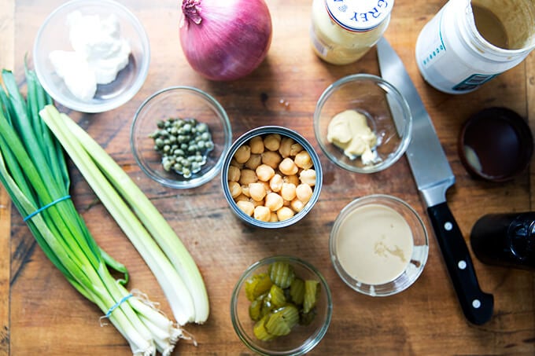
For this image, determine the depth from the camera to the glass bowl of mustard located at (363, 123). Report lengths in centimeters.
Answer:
Roughly 60.6 cm.
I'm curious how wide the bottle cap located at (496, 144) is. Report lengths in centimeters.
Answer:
I'd estimate 6.5 cm.
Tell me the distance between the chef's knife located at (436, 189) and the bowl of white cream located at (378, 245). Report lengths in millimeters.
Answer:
I get 69 mm.
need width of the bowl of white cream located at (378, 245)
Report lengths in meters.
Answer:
About 0.087 m.
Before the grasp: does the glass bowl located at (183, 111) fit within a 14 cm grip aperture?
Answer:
yes
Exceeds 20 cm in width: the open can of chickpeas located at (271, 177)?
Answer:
no
